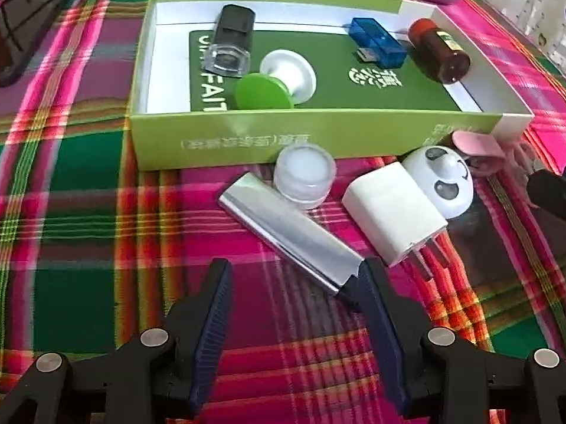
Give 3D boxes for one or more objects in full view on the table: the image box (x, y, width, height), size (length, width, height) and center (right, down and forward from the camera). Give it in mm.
small clear round container: [274, 143, 62, 68]; [25, 25, 18]; [9, -14, 165] mm

